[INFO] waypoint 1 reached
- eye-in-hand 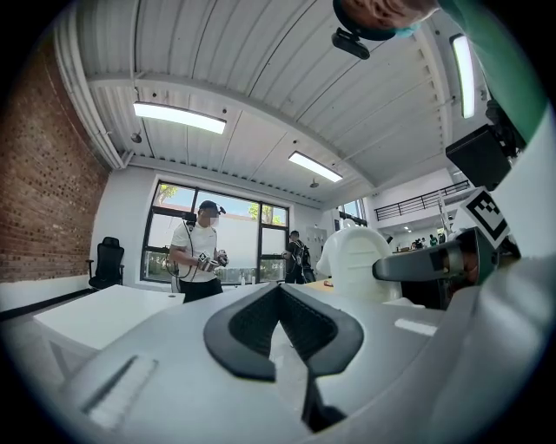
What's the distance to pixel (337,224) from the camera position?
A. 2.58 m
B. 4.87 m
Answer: B. 4.87 m
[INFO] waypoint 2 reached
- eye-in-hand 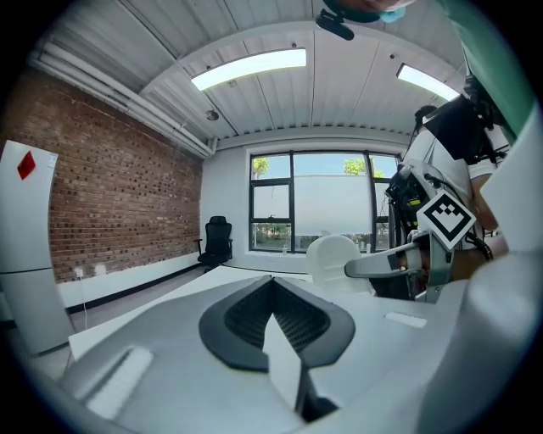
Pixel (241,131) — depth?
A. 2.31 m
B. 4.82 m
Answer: A. 2.31 m
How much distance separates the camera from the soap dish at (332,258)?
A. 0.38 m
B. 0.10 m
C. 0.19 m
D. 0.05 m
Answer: C. 0.19 m
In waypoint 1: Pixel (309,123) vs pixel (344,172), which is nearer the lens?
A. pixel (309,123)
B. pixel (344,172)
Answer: A. pixel (309,123)
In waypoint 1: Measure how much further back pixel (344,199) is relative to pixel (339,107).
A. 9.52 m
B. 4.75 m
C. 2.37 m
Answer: C. 2.37 m
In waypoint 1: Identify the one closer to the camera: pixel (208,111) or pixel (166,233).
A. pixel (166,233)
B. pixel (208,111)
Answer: B. pixel (208,111)
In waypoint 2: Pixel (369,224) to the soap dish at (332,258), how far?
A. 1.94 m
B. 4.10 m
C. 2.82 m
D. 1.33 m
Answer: C. 2.82 m
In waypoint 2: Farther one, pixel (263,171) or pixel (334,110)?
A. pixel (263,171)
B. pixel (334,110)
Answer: A. pixel (263,171)
